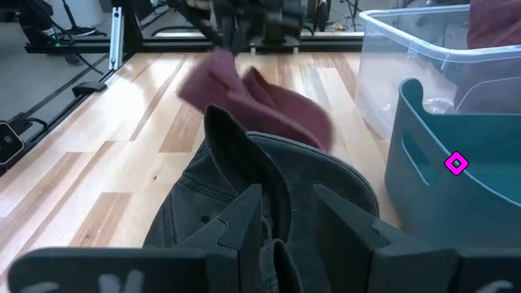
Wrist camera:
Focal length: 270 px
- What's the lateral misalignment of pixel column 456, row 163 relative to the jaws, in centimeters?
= right by 11.7
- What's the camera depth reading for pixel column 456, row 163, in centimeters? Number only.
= 17.2
